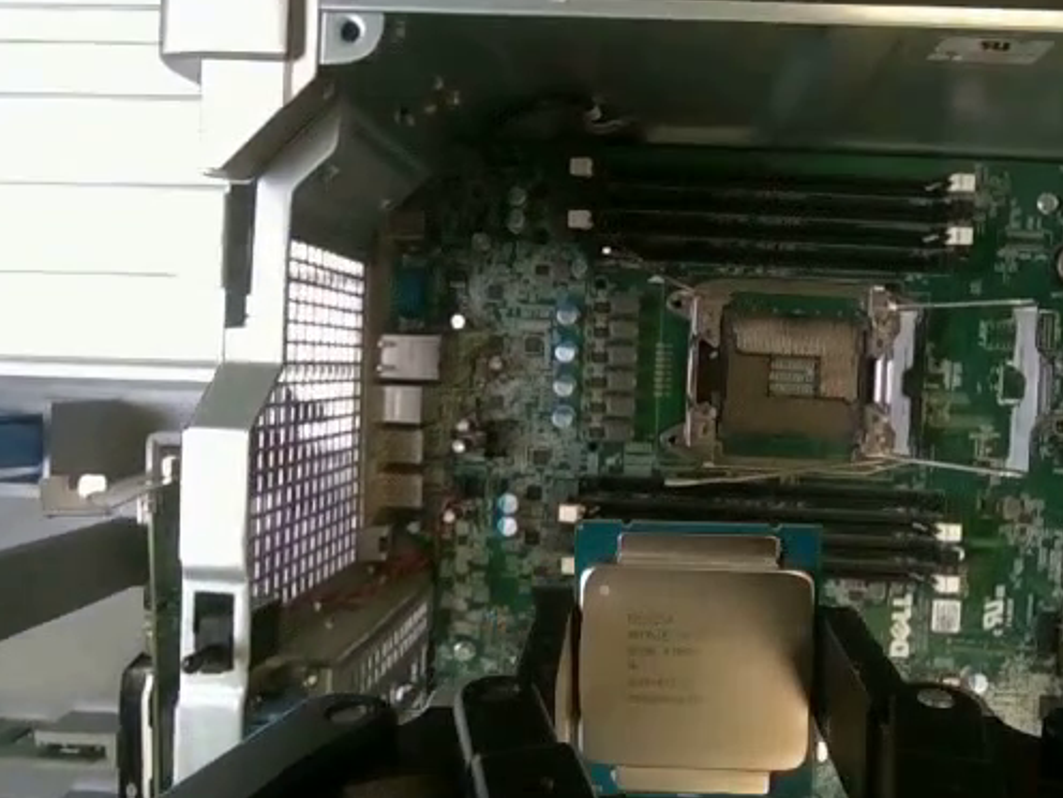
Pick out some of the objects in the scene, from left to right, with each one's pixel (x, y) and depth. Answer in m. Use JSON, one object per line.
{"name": "black cable", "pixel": [541, 114], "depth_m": 0.317}
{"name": "black RAM slot", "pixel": [624, 228], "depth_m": 0.345}
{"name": "black RAM slot", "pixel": [626, 507], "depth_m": 0.346}
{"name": "metal CPU socket", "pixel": [691, 678], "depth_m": 0.136}
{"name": "black RAM slot", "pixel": [721, 252], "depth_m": 0.345}
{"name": "black RAM slot", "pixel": [734, 183], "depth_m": 0.344}
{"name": "metal CPU socket", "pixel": [813, 372], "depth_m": 0.346}
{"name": "black RAM slot", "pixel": [856, 567], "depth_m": 0.345}

